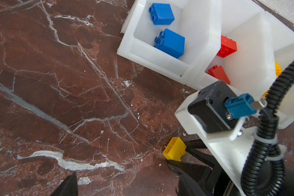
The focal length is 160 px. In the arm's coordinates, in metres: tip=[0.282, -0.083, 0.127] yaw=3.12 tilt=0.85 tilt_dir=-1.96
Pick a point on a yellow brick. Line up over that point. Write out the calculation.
Yellow brick: at (174, 149)
Spot straight below the gripper: (90, 166)
Gap right in the picture ≈ 0.118 m
Gap up in the picture ≈ 0.018 m
Picture right, in the arm's axes = (cos(yaw), sin(yaw)) = (cos(3.12), sin(3.12)) = (-1.000, 0.022)
Picture up, in the arm's axes = (-sin(yaw), cos(yaw)) = (-0.022, -1.000)
Move = gap right × picture right + gap up × picture up = 0.118 × (-1.000, 0.022) + 0.018 × (-0.022, -1.000) = (-0.118, -0.015) m
Target = tip + move = (0.282, -0.083) + (-0.118, -0.015) = (0.164, -0.098) m
Distance to move = √((-0.118)² + (-0.015)²) = 0.119 m
Lined up before the move (within 0.02 m)? 0.119 ≥ 0.02, so no
